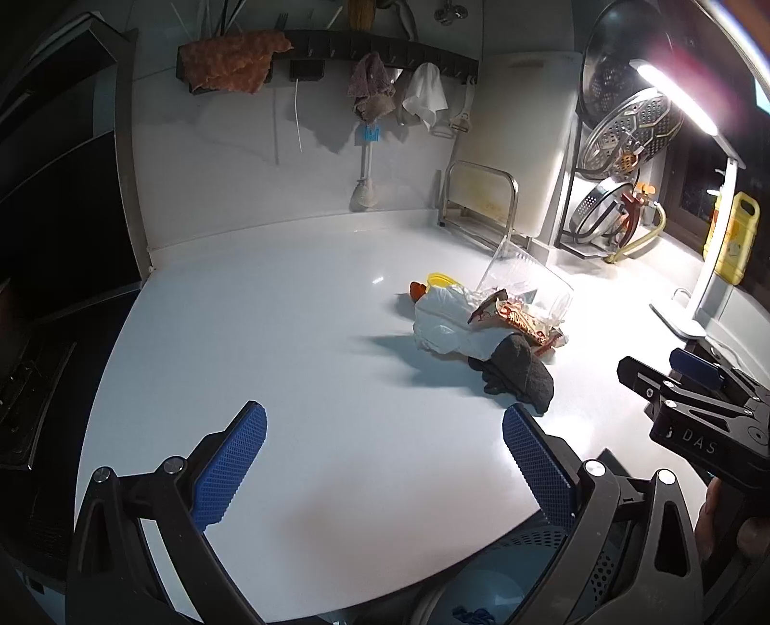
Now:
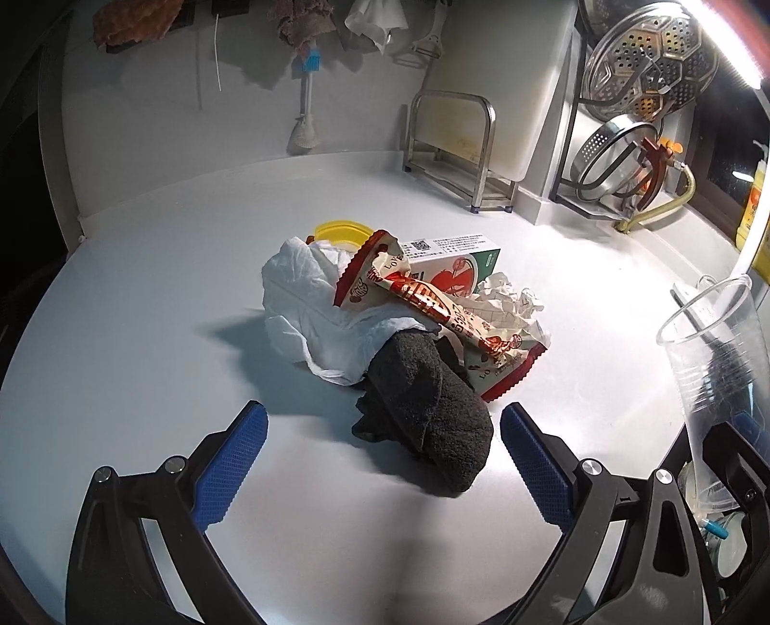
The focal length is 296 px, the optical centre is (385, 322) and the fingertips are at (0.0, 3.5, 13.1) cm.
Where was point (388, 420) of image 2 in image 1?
[505, 379]
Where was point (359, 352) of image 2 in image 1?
[486, 346]
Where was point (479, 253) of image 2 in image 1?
[527, 293]
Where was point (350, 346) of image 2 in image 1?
[480, 343]
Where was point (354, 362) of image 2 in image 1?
[482, 351]
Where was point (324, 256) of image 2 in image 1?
[455, 291]
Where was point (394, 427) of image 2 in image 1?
[509, 382]
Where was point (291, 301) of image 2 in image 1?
[436, 319]
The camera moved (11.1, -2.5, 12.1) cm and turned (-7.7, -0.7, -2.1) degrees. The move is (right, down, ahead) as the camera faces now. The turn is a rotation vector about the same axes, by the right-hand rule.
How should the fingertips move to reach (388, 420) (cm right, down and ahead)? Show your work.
Match in image 1: (505, 379)
Lens distortion: too large to triangulate
Estimated depth ≈ 14.1 cm
Right of the camera ≈ 0.2 cm
Down from the camera ≈ 4.9 cm
Offset = (right, down, depth) - fingertips = (0.2, 4.9, 14.1) - (0.0, 3.5, 13.1) = (0.2, 1.4, 1.0) cm
If I closed now, would that point be between the fingertips? maybe
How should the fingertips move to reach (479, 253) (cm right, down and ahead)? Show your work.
Match in image 1: (527, 293)
Lens distortion: too large to triangulate
Estimated depth ≈ 19.6 cm
Right of the camera ≈ 6.6 cm
Down from the camera ≈ -4.8 cm
Offset = (right, down, depth) - fingertips = (6.6, -4.8, 19.6) - (0.0, 3.5, 13.1) = (6.6, -8.3, 6.5) cm
If I closed now, would that point be between the fingertips? no
